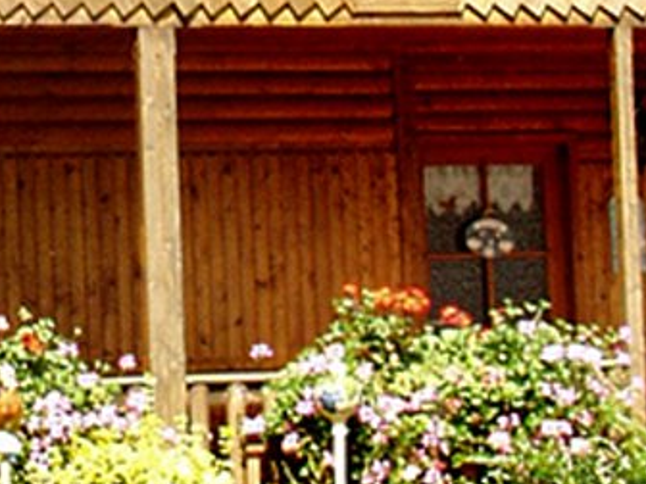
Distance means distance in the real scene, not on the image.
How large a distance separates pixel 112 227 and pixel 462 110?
215 cm

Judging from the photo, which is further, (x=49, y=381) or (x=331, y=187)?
(x=331, y=187)

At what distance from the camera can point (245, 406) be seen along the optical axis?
14.1 meters

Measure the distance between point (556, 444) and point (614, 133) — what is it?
6.32 ft

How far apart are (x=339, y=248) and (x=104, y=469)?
4.60 meters

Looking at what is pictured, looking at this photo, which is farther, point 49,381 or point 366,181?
point 366,181

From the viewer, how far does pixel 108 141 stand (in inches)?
658

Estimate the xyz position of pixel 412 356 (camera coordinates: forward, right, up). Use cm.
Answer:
(1397, 38, -49)

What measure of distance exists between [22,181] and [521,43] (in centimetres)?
272

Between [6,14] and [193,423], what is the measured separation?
192cm

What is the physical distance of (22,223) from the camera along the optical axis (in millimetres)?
16494

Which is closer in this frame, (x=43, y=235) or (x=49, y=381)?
(x=49, y=381)

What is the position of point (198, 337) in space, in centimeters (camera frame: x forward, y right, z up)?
(1683, -64, -49)

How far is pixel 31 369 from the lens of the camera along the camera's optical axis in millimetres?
12952

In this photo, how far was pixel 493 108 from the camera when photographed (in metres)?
17.7

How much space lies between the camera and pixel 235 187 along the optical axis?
16.9 metres

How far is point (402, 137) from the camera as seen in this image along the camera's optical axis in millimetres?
17287

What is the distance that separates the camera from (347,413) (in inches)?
537

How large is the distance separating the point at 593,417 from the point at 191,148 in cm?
374

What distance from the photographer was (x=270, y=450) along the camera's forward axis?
45.3 ft

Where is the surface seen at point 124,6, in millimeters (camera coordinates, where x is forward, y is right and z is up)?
(13994, -859, 1019)
